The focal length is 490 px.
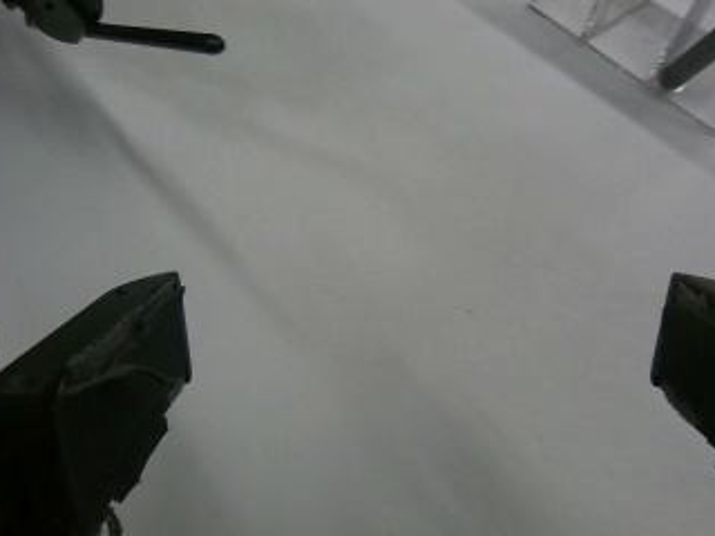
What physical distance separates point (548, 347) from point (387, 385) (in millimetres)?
61

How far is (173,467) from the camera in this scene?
0.540 feet

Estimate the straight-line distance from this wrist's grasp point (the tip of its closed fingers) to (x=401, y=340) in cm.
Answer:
7.2

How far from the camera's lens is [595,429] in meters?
0.16

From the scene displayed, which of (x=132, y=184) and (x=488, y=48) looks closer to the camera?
(x=132, y=184)

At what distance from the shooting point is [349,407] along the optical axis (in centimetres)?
17.1

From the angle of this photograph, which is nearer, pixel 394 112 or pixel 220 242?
pixel 220 242

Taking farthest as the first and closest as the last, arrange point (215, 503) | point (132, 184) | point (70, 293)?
point (132, 184) > point (70, 293) > point (215, 503)

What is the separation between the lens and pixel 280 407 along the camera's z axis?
0.565 ft

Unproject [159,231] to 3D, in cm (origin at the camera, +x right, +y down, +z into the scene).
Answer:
(-8.4, -1.6, 20.8)

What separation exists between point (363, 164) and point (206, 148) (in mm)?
74

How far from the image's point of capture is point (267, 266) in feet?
0.65

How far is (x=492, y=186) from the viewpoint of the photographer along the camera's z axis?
0.693ft

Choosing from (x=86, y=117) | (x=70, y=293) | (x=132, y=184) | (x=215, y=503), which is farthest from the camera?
(x=86, y=117)

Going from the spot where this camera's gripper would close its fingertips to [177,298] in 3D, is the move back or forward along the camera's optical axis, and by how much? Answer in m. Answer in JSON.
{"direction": "back", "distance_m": 0.025}

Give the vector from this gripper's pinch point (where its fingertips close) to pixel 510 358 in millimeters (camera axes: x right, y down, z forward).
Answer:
(44, 27, 64)

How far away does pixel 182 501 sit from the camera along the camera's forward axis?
16.0 centimetres

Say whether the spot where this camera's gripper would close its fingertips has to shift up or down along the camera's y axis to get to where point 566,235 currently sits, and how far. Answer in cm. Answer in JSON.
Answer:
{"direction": "up", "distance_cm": 2.0}

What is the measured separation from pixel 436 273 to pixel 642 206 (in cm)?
9.5

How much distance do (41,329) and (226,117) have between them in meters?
0.12

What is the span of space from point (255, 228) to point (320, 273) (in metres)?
0.04

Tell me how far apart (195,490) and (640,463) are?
147 mm

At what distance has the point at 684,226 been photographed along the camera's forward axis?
0.20 metres

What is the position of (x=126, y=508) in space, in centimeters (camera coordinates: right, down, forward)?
(-7.5, 7.9, 16.0)

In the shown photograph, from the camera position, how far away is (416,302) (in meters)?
0.19

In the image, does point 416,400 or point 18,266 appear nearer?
point 416,400

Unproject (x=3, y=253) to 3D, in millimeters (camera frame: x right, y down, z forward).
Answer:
(-148, -6, 207)
